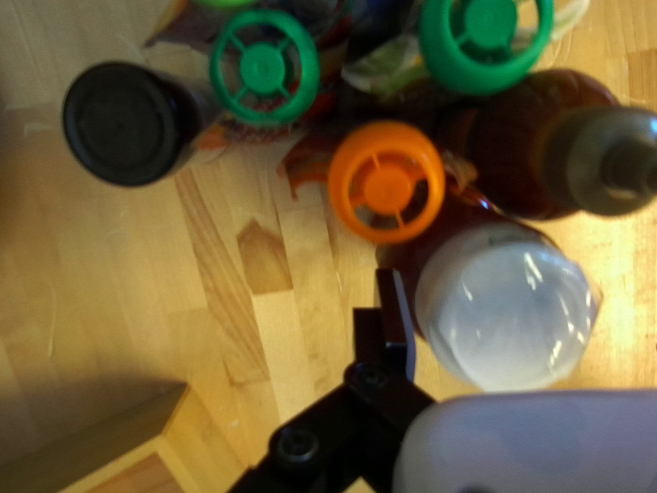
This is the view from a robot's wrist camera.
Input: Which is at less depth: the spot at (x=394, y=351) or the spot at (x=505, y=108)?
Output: spot at (x=394, y=351)
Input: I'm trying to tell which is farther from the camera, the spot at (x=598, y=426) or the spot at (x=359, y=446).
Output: spot at (x=359, y=446)
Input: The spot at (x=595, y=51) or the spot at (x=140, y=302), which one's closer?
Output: spot at (x=595, y=51)
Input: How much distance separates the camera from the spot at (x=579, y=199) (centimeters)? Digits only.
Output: 13.8
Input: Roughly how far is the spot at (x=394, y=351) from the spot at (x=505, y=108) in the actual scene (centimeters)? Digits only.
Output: 11.2
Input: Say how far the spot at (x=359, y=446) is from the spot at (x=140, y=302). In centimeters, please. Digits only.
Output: 24.6
